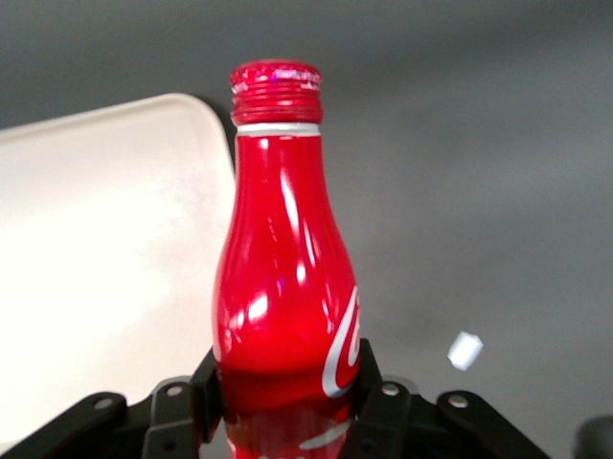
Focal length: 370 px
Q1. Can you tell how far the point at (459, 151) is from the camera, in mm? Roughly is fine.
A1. about 279 millimeters

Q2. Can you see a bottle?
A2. yep

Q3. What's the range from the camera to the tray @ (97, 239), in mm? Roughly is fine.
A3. about 289 millimeters

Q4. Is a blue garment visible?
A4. nope

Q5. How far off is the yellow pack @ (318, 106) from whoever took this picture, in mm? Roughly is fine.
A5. can't see any yellow pack

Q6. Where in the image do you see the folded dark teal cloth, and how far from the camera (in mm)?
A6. folded dark teal cloth not visible

